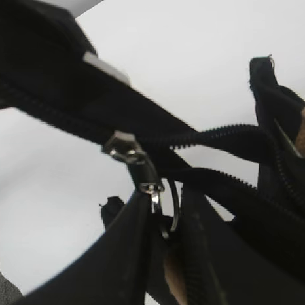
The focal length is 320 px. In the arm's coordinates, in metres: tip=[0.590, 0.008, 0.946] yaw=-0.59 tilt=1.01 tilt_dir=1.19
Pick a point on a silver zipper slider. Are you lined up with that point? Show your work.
Silver zipper slider: at (122, 148)
Spot straight below the gripper: (233, 282)
Offset right in the picture ≈ -0.005 m
Offset up in the picture ≈ 0.011 m
Picture right, in the arm's axes = (cos(yaw), sin(yaw)) = (cos(-0.59), sin(-0.59)) = (0.831, -0.556)
Picture up, in the arm's axes = (-sin(yaw), cos(yaw)) = (0.556, 0.831)
Move = offset right × picture right + offset up × picture up = -0.005 × (0.831, -0.556) + 0.011 × (0.556, 0.831) = (0.002, 0.012) m
New position = tip + move = (0.590, 0.008) + (0.002, 0.012) = (0.592, 0.020) m
Distance to move = √(0.002² + 0.012²) = 0.012 m
Lined up (within 0.02 m)? 0.012 < 0.02, so yes
